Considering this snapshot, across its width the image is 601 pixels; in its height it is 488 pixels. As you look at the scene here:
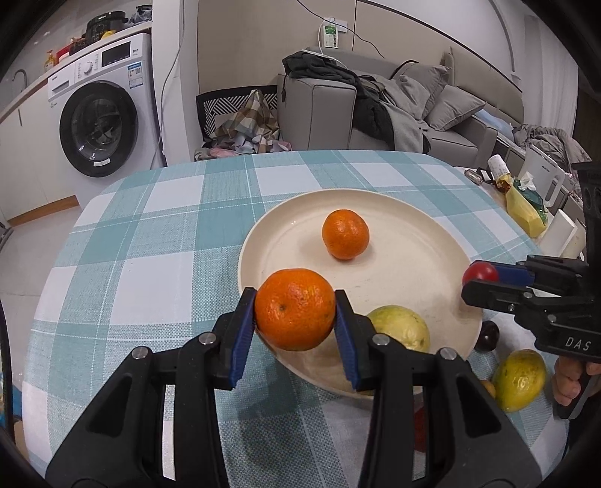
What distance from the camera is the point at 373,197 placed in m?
0.223

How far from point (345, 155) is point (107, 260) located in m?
0.376

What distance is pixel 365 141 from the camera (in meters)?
0.938

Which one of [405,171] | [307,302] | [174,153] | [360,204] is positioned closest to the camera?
[307,302]

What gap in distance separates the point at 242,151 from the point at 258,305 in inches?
54.08

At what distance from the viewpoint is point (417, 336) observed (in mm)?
105

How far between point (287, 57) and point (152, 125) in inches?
28.19

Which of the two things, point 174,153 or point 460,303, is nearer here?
point 460,303

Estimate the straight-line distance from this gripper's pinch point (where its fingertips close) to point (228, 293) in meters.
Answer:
0.064

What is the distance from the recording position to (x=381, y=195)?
0.220 metres

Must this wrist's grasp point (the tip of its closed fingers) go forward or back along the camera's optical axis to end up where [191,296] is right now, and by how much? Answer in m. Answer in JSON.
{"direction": "forward", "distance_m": 0.030}

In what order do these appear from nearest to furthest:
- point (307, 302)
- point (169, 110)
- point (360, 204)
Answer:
1. point (307, 302)
2. point (360, 204)
3. point (169, 110)

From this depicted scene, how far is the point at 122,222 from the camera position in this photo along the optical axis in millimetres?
215

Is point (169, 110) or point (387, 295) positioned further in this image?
point (169, 110)

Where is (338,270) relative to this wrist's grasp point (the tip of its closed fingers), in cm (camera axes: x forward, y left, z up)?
(5.1, -3.5, 0.6)

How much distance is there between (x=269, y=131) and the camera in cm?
138.2

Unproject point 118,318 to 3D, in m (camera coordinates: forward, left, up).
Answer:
(0.133, 0.138, -0.065)

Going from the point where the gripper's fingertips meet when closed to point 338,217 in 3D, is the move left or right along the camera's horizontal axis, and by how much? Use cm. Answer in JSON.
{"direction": "right", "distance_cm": 3.4}

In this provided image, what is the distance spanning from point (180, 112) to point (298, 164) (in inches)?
34.97

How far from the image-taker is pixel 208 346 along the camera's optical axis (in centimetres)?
7.0

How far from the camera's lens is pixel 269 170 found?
0.312 metres

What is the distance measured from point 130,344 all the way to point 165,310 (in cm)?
4.1

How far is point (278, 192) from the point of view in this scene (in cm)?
27.1

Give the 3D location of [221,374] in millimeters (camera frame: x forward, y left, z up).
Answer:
(63, 24, -46)

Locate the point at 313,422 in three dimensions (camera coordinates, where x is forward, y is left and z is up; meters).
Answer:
(0.105, -0.011, -0.113)

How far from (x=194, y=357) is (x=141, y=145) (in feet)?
3.778

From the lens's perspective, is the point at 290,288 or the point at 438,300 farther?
the point at 438,300
